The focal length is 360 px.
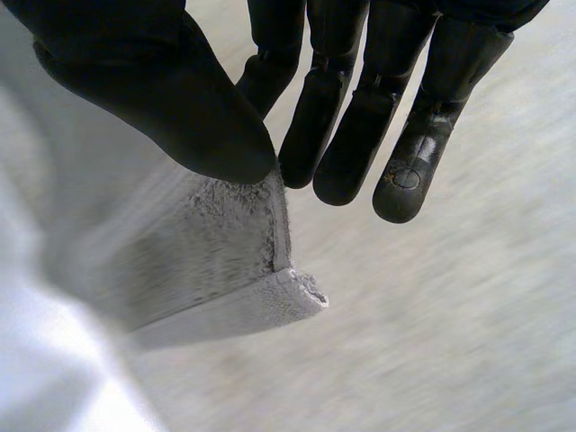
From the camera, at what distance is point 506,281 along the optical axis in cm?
51.4

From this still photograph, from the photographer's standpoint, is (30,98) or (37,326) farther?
(30,98)

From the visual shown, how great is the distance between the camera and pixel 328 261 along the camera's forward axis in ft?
1.77

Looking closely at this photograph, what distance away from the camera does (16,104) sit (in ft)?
2.00

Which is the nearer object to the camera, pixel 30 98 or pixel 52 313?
pixel 52 313

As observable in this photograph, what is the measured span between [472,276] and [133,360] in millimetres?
537

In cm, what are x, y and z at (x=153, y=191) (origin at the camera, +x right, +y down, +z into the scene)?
(-21.3, -3.5, 57.4)

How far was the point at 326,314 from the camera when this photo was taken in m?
0.53

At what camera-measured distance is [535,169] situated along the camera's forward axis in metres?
0.52

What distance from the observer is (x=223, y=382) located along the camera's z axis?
54.2cm

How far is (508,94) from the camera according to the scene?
1.730ft

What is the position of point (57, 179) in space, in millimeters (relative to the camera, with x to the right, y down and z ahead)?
(-385, -57, 594)

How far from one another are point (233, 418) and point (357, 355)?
0.699 feet

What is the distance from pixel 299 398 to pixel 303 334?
3.75 inches

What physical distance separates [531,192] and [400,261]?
216 millimetres

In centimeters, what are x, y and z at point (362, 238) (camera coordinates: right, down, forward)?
(11.7, 3.8, 53.6)

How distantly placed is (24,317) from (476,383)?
24.78 inches

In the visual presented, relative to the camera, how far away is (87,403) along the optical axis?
45.9cm

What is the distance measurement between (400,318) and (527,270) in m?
0.20

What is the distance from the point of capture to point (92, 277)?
1.894 ft
